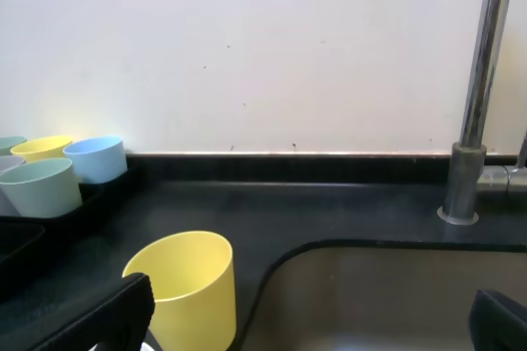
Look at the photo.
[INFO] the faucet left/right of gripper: right
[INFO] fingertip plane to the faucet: 27.1 cm
